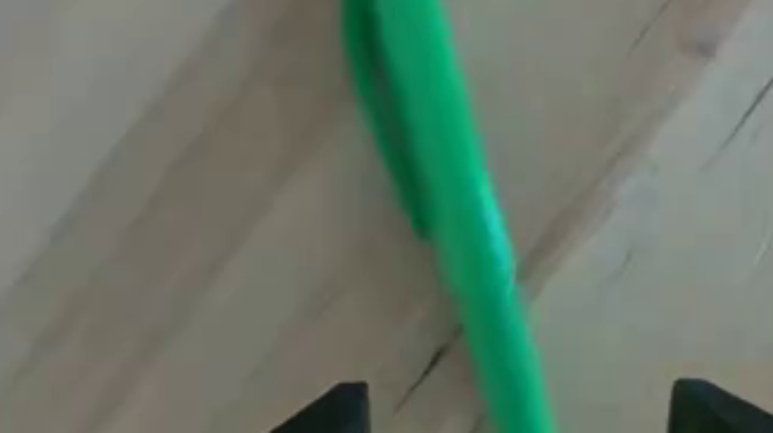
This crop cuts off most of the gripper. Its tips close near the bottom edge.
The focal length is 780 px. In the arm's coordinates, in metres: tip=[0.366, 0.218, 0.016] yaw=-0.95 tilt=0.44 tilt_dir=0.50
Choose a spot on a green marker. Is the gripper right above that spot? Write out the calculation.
Green marker: at (469, 272)
Spot straight below the gripper: (522, 415)
Offset right in the image ≈ -0.009 m
Offset up in the image ≈ 0.024 m
Image right, in the arm's axes = (cos(yaw), sin(yaw)) = (cos(-0.95), sin(-0.95)) = (0.582, -0.813)
Image up, in the arm's axes = (-sin(yaw), cos(yaw)) = (0.813, 0.582)
Move = offset right * image right + offset up * image up = -0.009 * (0.582, -0.813) + 0.024 * (0.813, 0.582) = (0.014, 0.021) m
New position = tip + move = (0.366, 0.218) + (0.014, 0.021) = (0.380, 0.239) m
Length of the move = sqrt(0.014^2 + 0.021^2) = 0.025 m
Lined up (within 0.02 m)? 0.025 >= 0.02, so no
